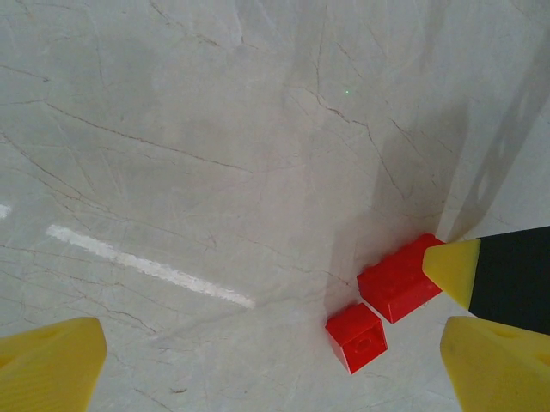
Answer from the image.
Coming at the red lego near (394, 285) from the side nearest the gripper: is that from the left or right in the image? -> left
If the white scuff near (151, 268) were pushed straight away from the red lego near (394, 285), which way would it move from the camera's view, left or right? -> left
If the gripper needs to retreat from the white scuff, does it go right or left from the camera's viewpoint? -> right
